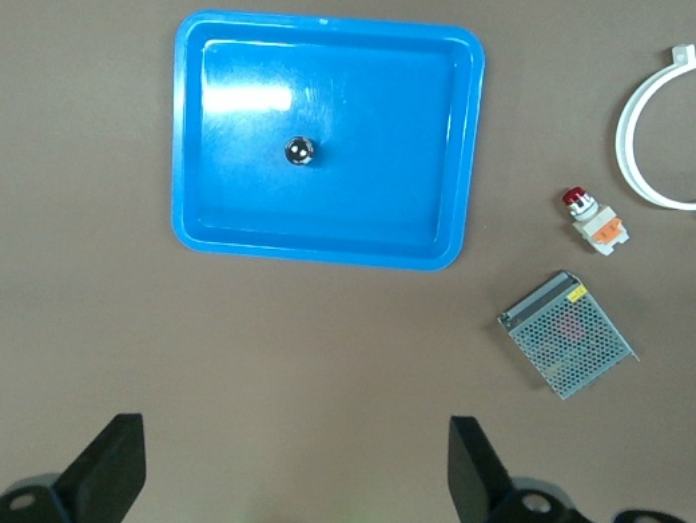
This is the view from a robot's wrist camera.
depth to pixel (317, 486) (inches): 27.1
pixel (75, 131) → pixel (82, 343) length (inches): 10.3
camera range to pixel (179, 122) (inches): 22.1
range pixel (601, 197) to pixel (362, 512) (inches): 19.7
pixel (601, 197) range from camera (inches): 23.8
